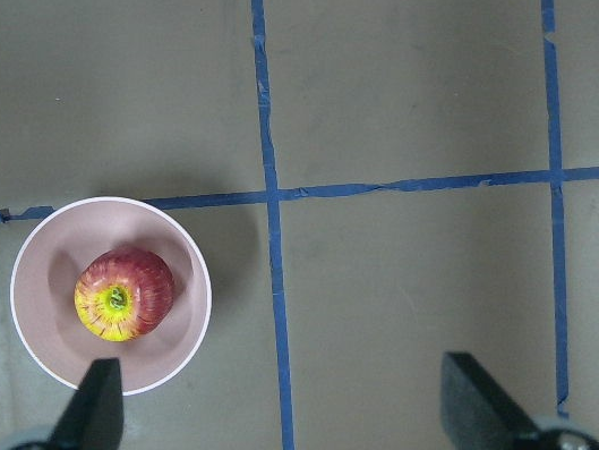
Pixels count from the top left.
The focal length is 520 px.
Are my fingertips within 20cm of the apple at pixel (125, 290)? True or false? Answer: False.
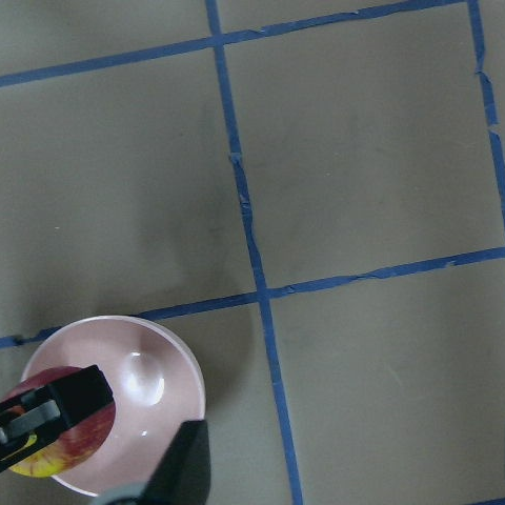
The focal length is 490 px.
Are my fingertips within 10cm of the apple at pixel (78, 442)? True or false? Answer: False.
